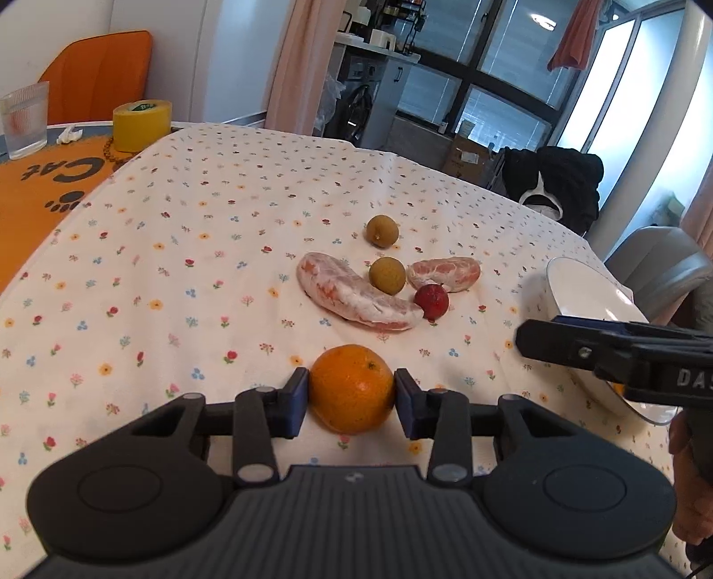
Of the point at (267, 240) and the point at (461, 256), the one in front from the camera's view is the point at (267, 240).
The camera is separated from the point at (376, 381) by 14 centimetres.
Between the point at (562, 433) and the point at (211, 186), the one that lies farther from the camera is the point at (211, 186).
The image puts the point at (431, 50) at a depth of 208 centimetres.
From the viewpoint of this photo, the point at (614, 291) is 30 centimetres away.
